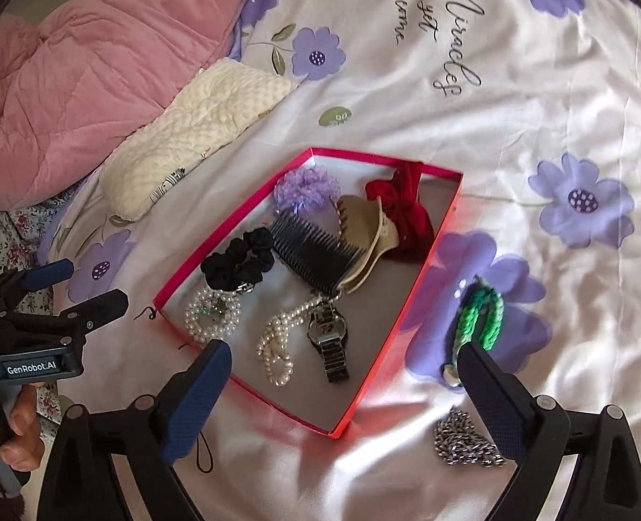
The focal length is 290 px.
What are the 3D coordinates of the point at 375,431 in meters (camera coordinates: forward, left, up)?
(0.159, -0.034, -0.111)

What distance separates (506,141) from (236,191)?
0.383 metres

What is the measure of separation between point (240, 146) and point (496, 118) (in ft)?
1.353

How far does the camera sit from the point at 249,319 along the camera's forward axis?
9.48 inches

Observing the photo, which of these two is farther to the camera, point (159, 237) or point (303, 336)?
point (159, 237)

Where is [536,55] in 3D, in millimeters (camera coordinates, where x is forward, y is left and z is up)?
(248, -312, 309)

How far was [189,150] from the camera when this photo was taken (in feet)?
1.448

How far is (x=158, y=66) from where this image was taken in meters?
0.447

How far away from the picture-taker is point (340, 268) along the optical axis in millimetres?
224

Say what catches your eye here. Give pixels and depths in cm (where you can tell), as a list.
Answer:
- black scrunchie [238, 263]
- shallow red box [383, 161]: 33.3 cm
- silver chain [466, 445]
- green braided bracelet [476, 312]
- white sheet [569, 105]
- watch [331, 338]: 20.2 cm

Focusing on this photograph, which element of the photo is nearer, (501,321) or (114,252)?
(501,321)

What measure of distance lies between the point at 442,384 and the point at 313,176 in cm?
25.6

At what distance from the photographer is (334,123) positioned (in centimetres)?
43.5

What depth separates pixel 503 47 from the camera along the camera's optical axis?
274 millimetres

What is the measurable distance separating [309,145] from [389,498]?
0.440 meters

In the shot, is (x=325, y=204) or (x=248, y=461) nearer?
(x=248, y=461)

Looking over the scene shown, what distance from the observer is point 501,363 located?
0.583ft

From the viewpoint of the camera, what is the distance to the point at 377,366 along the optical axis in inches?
7.21
